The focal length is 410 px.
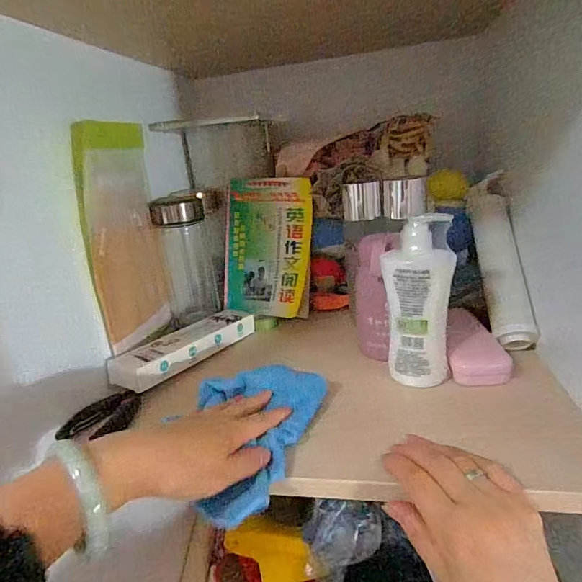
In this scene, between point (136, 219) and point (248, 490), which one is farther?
point (136, 219)

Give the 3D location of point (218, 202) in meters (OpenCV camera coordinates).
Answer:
(-0.108, -0.133, 0.610)

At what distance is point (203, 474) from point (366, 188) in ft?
1.207

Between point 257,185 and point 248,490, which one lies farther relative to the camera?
point 257,185

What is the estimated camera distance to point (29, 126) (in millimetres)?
371

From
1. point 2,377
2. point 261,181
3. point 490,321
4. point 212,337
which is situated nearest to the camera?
point 2,377

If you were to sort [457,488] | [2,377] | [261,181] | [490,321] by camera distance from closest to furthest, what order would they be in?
[457,488] → [2,377] → [490,321] → [261,181]

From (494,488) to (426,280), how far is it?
0.568 feet

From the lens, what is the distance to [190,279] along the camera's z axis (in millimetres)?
596

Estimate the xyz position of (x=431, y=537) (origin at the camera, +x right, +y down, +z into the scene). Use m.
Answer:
(0.092, 0.160, 0.265)

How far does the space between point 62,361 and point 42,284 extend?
0.078 m

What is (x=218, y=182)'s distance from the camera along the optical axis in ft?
2.114

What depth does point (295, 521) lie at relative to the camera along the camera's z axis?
1.805 ft

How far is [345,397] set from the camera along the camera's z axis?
1.342ft

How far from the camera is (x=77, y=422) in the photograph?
0.388 metres

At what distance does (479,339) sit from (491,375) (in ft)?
0.190

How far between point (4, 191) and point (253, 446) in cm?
30.5

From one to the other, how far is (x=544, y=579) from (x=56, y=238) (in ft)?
1.569

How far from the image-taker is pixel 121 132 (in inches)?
19.02

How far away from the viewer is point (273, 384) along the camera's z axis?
1.340 ft

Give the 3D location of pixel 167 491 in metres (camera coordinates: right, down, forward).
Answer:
(-0.078, 0.127, 0.258)

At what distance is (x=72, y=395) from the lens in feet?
1.331

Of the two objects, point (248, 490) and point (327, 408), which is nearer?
point (248, 490)
